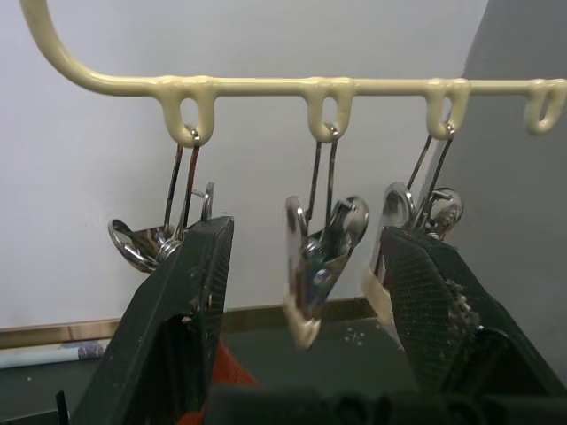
distance camera the spot at (531, 90)
Use inches. Return JSON.
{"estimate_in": 5.7}
distance camera the spot at (483, 389)
Use inches. Return JSON.
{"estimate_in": 2.6}
distance camera the spot at (485, 325)
Use inches. Return JSON.
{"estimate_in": 2.6}
